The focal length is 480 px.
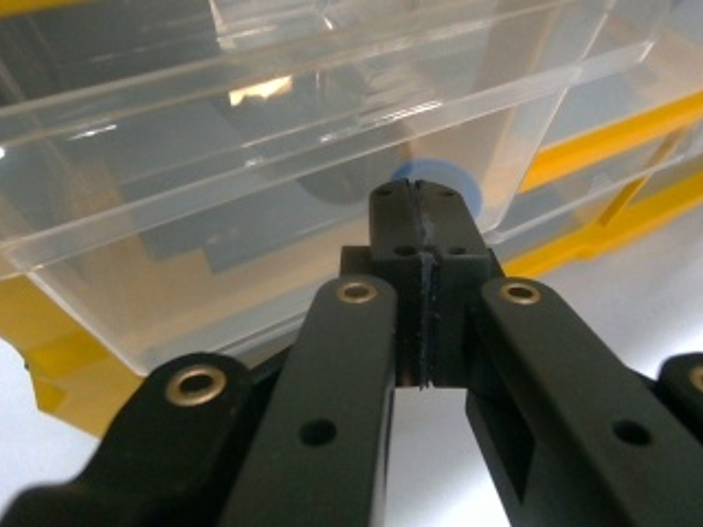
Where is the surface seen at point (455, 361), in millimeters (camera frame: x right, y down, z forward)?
(21, 20, 95)

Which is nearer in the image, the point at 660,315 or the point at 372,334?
the point at 372,334

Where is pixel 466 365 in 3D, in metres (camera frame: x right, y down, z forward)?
(0.023, 0.020, 0.093)

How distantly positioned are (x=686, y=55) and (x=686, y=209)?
16.8cm

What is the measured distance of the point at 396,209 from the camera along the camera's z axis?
113 mm

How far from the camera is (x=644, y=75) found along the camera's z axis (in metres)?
0.162

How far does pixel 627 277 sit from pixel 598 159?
0.448ft

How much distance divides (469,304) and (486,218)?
89mm

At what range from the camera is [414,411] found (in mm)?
238

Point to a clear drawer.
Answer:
[247,165]

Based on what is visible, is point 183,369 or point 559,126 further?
point 559,126

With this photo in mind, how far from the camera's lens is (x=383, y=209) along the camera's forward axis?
0.373ft

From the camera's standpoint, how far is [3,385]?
237mm

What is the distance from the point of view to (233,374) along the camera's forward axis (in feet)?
0.220

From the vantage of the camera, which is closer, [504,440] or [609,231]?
[504,440]

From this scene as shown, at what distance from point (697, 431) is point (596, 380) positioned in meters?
0.013

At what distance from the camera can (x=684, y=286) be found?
0.281m

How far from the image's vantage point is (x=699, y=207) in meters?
0.314
